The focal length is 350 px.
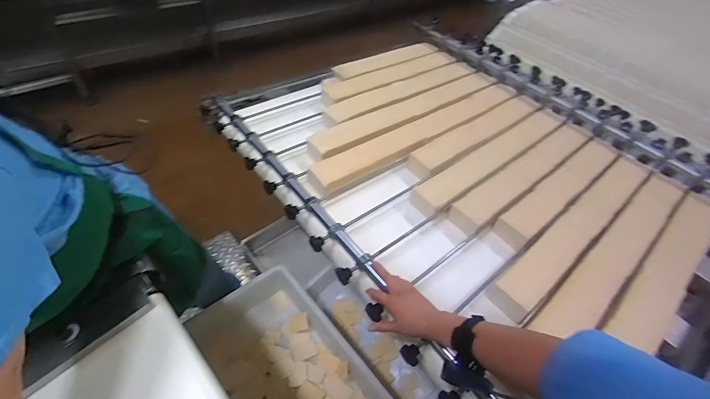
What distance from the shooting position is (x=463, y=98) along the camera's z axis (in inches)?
46.69

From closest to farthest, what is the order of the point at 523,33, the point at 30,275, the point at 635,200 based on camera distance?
the point at 30,275 < the point at 635,200 < the point at 523,33

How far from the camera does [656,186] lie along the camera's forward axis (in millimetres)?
946

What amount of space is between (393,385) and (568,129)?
3.767ft

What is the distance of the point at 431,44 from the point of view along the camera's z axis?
4.809ft

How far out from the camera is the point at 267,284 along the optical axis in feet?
4.184

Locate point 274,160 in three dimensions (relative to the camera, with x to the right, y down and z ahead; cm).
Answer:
(-20.7, -9.9, 90.2)

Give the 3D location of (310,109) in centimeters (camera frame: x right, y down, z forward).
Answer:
(-14.3, -29.1, 113.9)

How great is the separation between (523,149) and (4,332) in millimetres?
1120

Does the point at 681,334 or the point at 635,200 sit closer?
the point at 681,334

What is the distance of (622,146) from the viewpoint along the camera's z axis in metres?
1.077

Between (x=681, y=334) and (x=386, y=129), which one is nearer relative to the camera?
(x=681, y=334)

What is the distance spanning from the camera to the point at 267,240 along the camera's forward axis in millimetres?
1917

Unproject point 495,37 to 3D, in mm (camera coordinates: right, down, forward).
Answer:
(798, -918, 1999)

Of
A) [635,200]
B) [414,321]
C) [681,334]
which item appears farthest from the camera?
[635,200]

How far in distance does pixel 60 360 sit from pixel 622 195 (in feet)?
4.164

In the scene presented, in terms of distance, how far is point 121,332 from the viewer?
2.164 feet

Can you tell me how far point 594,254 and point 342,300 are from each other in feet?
3.549

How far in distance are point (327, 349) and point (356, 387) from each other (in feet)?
0.533

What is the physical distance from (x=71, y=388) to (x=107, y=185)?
0.358 metres

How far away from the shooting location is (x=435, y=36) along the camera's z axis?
55.70 inches

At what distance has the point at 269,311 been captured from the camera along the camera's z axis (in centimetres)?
126.9

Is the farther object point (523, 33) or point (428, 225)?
point (523, 33)
